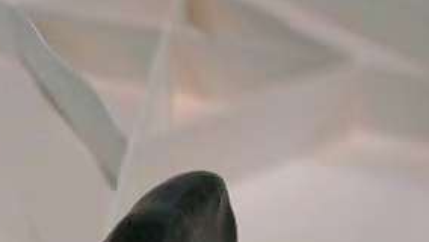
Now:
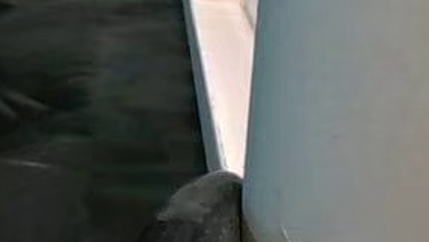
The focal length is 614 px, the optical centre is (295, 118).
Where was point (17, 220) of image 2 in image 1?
out of view
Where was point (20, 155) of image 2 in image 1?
out of view
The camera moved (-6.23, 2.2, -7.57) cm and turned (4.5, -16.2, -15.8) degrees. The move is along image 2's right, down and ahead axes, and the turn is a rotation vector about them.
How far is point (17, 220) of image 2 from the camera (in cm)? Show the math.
Match in image 1: out of view, so can't triangulate
Estimated depth ≈ 25.5 cm
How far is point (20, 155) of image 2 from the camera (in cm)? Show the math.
Match in image 1: out of view, so can't triangulate
Estimated depth ≈ 30.1 cm
